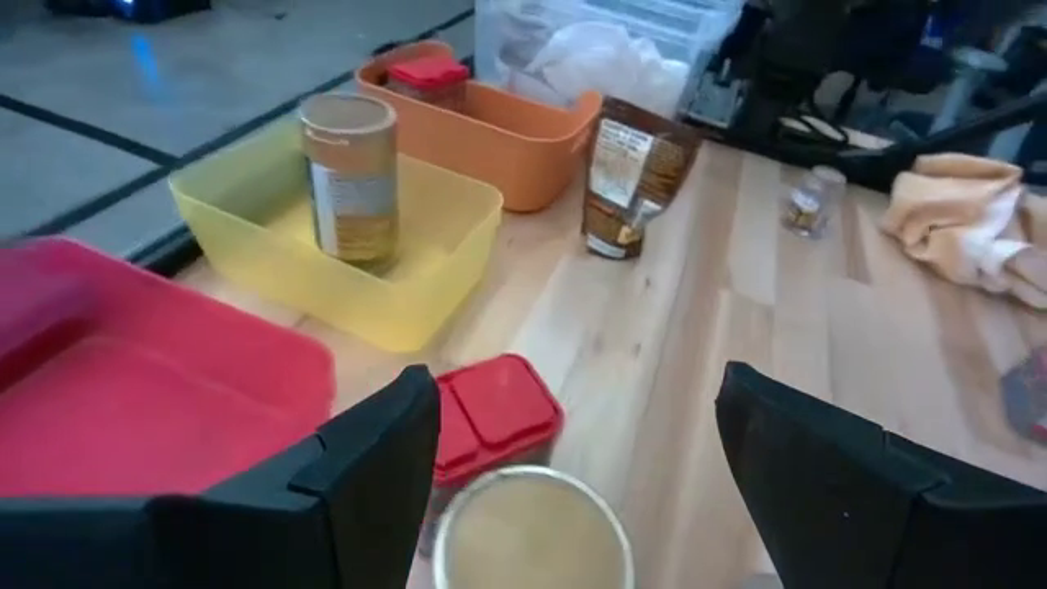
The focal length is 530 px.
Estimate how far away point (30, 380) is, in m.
0.288
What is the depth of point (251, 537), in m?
0.046
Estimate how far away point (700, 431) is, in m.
0.336
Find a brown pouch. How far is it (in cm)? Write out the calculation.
Pixel: (645, 146)
Opposite edges: (607, 255), (654, 114)
Size in the image = √((654 - 607)² + (255 - 114)²) = 149 px
Physical size ≈ 12.0 cm
Depth = focal length × physical size / size in the image = 530 × 12.0 / 149 = 42.7 cm
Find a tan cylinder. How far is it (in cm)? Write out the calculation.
Pixel: (347, 120)
Opposite edges: (311, 181), (394, 178)
Size in the image = √((394 - 311)² + (181 - 178)²) = 83 px
Physical size ≈ 5.2 cm
Depth = focal length × physical size / size in the image = 530 × 5.2 / 83 = 33.2 cm
